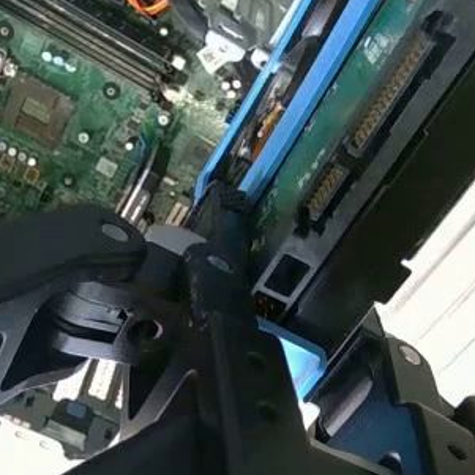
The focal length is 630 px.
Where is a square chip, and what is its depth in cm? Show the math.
Position in the image: (40, 111)
Endpoints: (10, 97), (65, 125)
Span in the image = √((65 - 10)² + (125 - 97)²) = 62 px
Physical span ≈ 4.0 cm
Distance = focal length · physical span / span in the image = 630 · 4.0 / 62 = 40.6 cm
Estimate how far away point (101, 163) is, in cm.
44.3
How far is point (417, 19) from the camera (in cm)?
10.3
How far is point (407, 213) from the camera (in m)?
0.117
